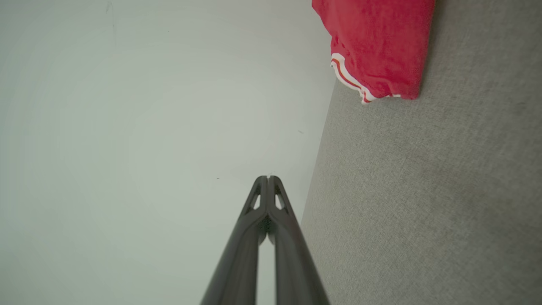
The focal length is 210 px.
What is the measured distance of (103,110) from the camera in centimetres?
45.1

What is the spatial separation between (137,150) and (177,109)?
0.148 m

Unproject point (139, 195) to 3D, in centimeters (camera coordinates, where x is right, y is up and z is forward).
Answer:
(-31.5, -10.2, 49.8)

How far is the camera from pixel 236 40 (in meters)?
0.410

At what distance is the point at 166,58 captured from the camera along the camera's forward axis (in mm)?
418

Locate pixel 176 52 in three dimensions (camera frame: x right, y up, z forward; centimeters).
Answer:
(-19.0, 20.3, 41.6)

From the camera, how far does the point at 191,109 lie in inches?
16.56

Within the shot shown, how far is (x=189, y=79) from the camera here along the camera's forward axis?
16.10 inches

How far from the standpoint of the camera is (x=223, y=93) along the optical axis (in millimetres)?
412

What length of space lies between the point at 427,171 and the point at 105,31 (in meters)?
0.564

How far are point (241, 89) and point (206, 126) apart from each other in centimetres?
10.8

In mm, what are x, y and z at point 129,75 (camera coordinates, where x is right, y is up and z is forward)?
(-295, 164, 429)

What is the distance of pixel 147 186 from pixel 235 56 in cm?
35.9

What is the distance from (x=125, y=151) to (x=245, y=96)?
1.007 ft

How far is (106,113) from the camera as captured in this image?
1.487 ft

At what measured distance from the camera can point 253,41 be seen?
41.0 centimetres

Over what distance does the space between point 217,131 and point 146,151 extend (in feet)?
0.573

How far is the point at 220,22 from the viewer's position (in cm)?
40.2
